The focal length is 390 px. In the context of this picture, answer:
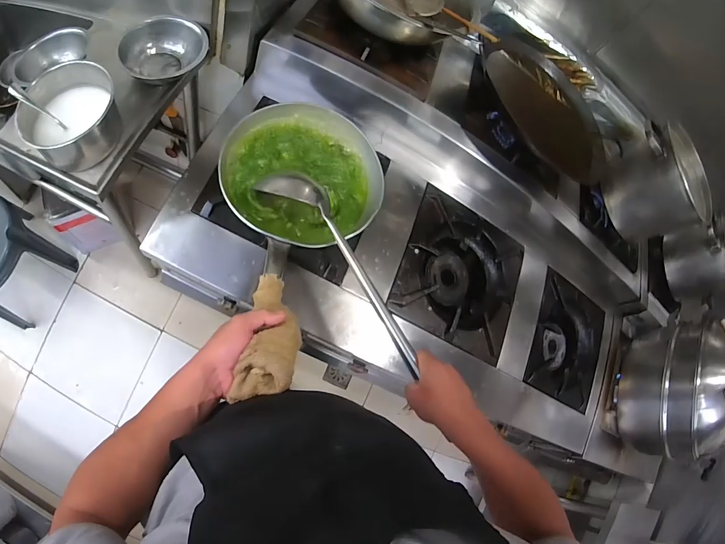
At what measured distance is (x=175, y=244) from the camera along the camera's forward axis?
633 mm

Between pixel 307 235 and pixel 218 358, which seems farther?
pixel 307 235

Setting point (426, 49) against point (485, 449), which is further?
point (426, 49)

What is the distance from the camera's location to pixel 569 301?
957 millimetres

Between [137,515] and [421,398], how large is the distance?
391 millimetres

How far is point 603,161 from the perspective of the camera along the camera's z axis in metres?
0.857

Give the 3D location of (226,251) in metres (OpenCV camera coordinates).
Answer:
(-0.240, -0.037, 0.652)

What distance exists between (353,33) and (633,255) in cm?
96.2

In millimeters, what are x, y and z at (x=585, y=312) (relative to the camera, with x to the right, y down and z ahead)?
(661, 113, 987)

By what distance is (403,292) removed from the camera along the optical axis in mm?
760

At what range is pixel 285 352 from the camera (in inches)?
17.15

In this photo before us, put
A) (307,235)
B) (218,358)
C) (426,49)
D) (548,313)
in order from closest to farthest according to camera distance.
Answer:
1. (218,358)
2. (307,235)
3. (426,49)
4. (548,313)

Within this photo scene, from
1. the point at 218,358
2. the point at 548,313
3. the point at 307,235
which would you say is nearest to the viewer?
the point at 218,358

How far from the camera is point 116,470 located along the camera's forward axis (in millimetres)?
292

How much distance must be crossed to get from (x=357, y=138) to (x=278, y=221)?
0.219 m

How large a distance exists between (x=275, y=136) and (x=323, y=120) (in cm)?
9.9

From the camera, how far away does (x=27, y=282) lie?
104.7cm

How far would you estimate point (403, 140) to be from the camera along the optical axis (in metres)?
0.858

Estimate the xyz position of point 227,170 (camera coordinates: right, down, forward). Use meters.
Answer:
(-0.228, -0.178, 0.619)

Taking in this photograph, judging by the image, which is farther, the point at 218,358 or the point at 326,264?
the point at 326,264

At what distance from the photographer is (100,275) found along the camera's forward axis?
125.4 cm

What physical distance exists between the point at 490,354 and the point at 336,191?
479 millimetres

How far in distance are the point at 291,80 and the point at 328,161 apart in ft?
0.819
